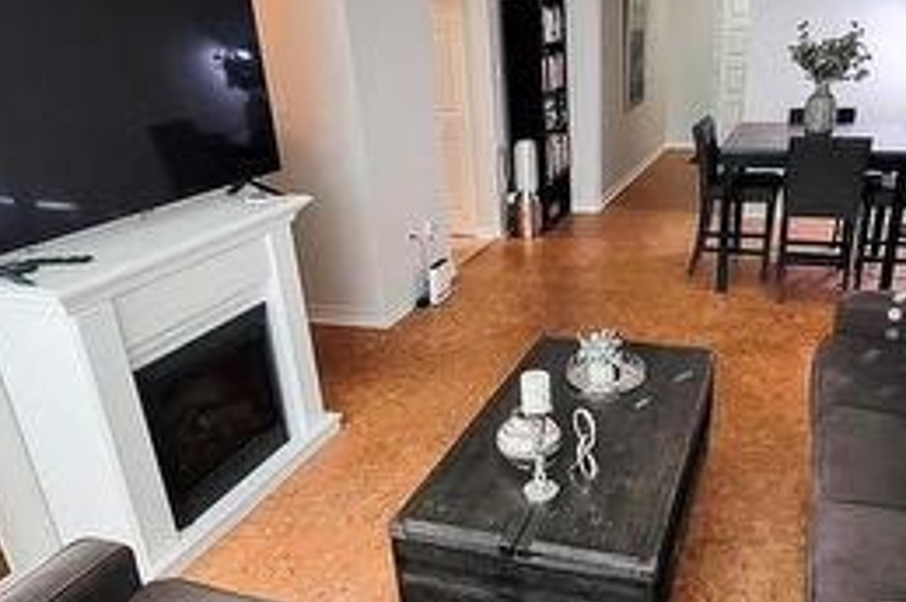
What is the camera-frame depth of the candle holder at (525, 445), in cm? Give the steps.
Edge pixels: (530, 369), (530, 504)
Physical span across the line of sight ≈ 34.9 cm
Span in pixels = 504 − 369 = 135 px
Focal length ≈ 740 px
Depth = focal length × physical span / span in pixels = 740 × 34.9 / 135 = 191.3 cm
